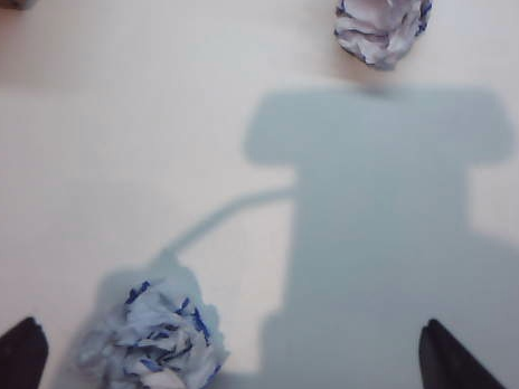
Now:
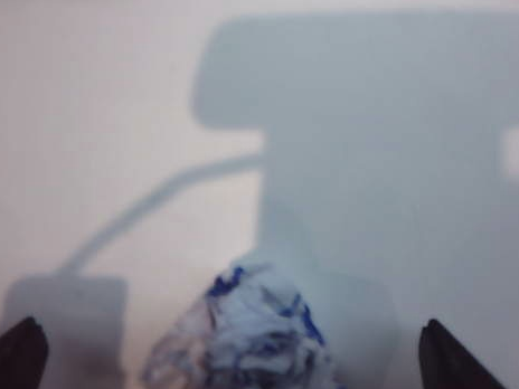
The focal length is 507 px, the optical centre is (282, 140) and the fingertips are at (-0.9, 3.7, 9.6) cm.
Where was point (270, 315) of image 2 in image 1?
[164, 312]
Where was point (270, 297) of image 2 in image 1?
[164, 300]
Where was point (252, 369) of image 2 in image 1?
[147, 347]
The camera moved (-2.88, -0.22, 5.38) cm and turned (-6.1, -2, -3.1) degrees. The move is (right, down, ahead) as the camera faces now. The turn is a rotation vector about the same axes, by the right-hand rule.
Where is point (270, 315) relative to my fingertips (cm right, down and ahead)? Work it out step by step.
Same point in image 1: (164, 312)
Lens distortion: small
With the camera's turn undone = (164, 312) rotated by (6.1, 2, 3.1) degrees = (178, 247)
Shift in x = 178 - 270 = -92 px
Pixels from centre = 178 - 282 = -104 px
Depth = (focal length · move right - pixels from centre · move ahead) / shift = (507 · (-2.88) - (-104) · 5.38) / (-92) = (-1460.16 - (-559.52)) / (-92) = -900.64 / (-92) = 9.8 cm
Right of the camera = (x - centre x) · depth / focal length = (270 - 282) · 9.8 / 507 = -0.2 cm
Down from the camera = (y - centre y) · depth / focal length = (315 - 140) · 9.8 / 507 = 3.4 cm
Offset = (right, down, depth) - fingertips = (-0.2, 3.4, 9.8) - (-0.9, 3.7, 9.6) = (0.7, -0.3, 0.2) cm
Between the fingers? yes
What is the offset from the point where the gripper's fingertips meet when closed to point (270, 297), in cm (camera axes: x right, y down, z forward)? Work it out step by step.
Same point in image 1: (164, 300)
Lens distortion: small
With the camera's turn undone = (164, 300) rotated by (6.1, 2, 3.1) degrees = (179, 236)
Shift in x = 179 - 270 = -91 px
Pixels from centre = 179 - 282 = -103 px
Depth = (focal length · move right - pixels from centre · move ahead) / shift = (507 · (-2.88) - (-103) · 5.38) / (-91) = (-1460.16 - (-554.14)) / (-91) = -906.02 / (-91) = 10.0 cm
Right of the camera = (x - centre x) · depth / focal length = (270 - 282) · 10.0 / 507 = -0.2 cm
Down from the camera = (y - centre y) · depth / focal length = (297 - 140) · 10.0 / 507 = 3.1 cm
Offset = (right, down, depth) - fingertips = (-0.2, 3.1, 10.0) - (-0.9, 3.7, 9.6) = (0.7, -0.6, 0.4) cm
Between the fingers? maybe
